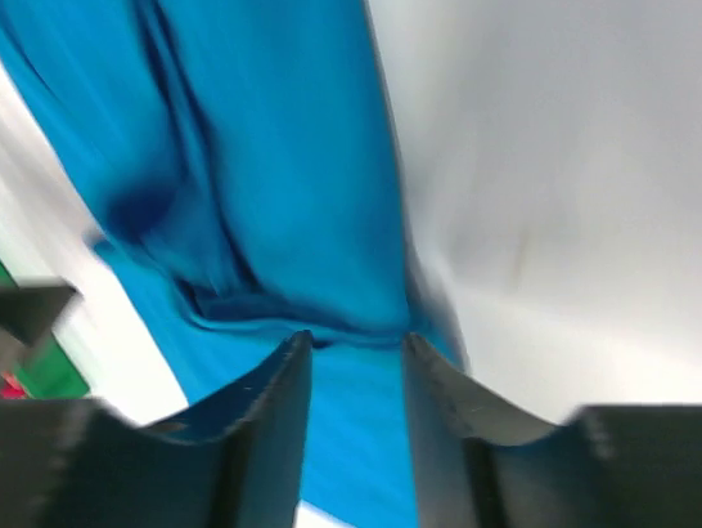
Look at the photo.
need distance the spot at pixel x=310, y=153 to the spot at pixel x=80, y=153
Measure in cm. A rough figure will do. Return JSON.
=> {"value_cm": 16}
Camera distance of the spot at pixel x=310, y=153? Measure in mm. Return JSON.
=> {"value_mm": 176}
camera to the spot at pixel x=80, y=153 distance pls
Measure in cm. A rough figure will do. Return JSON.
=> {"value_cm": 27}
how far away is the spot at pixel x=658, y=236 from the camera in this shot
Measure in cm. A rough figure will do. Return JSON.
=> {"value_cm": 12}
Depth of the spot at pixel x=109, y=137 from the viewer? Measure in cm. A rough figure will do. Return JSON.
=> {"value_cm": 24}
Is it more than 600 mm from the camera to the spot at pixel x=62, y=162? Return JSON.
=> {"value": false}
